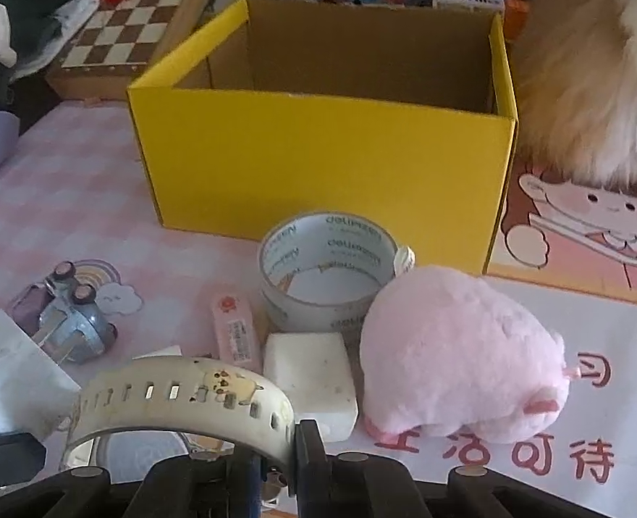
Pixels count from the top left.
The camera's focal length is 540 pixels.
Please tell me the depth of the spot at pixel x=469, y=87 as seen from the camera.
Approx. 0.468 m.
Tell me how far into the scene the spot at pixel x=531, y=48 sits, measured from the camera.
Approx. 0.404 m.
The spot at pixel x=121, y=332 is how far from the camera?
Approx. 0.324 m.
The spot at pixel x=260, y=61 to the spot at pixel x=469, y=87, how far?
Approx. 0.201 m.
